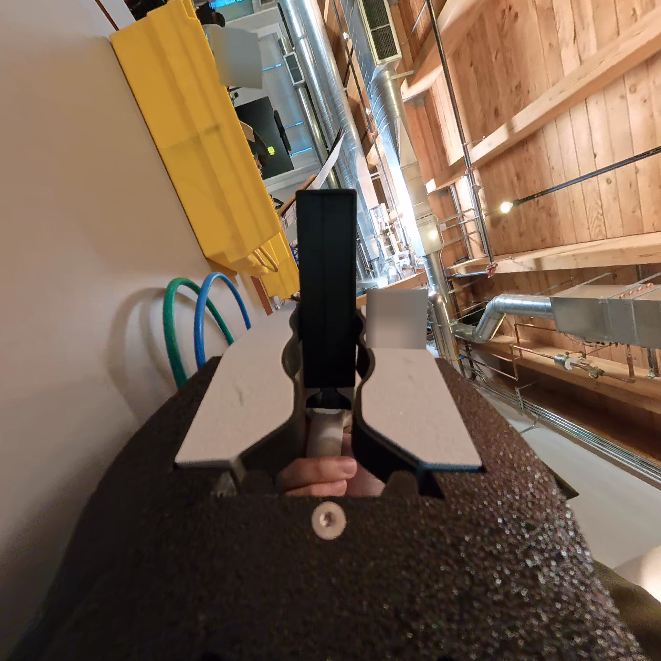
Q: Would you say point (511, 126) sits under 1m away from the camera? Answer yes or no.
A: no
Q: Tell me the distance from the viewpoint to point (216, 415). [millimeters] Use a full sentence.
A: Point (216, 415) sits 73mm from the camera.
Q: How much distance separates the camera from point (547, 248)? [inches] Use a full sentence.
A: Point (547, 248) appears at a camera distance of 116.8in.
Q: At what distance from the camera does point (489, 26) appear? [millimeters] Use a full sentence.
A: Point (489, 26) sits 2659mm from the camera.
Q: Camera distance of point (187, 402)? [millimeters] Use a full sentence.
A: The z-distance from the camera to point (187, 402) is 76mm.
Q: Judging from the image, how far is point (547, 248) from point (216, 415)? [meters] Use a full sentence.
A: A string stretched from point (547, 248) to point (216, 415) would measure 3.837m.
